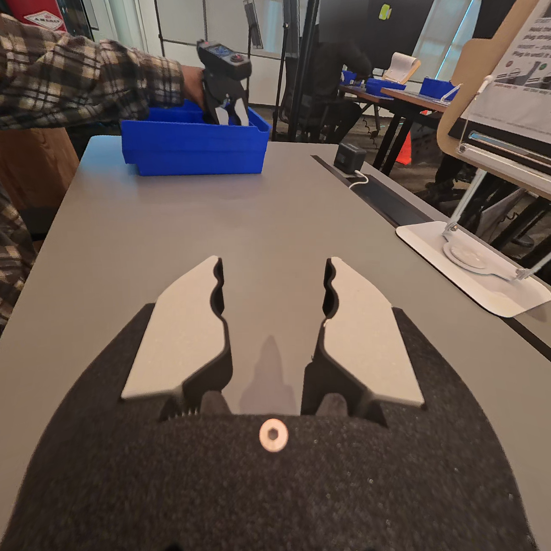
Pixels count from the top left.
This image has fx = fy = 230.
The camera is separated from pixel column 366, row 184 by 611 millimeters.
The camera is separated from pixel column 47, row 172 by 620 millimeters.
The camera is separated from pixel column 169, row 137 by 433 millimeters.
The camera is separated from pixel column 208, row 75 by 447 millimeters.
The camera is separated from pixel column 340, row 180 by 606 millimeters.
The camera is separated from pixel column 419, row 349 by 74 millimeters.
